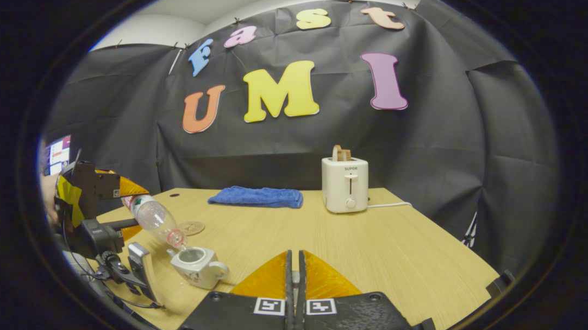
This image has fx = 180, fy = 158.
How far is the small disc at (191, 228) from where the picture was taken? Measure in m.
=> About 0.376 m.
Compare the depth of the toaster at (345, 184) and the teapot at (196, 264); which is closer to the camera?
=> The teapot.
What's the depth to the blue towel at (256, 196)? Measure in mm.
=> About 622 mm.
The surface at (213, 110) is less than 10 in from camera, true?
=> No.
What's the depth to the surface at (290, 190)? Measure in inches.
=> About 27.2 in.
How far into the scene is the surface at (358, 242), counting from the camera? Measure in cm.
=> About 30.3 cm.
